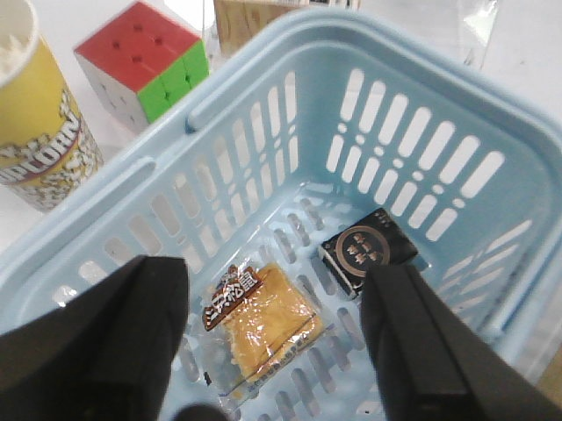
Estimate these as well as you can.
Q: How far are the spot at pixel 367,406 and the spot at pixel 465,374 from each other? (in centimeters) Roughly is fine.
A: 32 centimetres.
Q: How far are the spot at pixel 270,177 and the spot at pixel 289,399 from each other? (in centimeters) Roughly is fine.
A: 19 centimetres.
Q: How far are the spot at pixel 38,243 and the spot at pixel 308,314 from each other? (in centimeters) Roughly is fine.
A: 20 centimetres.
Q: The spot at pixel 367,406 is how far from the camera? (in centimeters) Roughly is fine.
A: 35 centimetres.
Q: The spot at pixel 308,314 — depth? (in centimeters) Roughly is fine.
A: 34 centimetres.
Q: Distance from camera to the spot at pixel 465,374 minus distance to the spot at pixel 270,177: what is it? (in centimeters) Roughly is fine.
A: -32 centimetres.
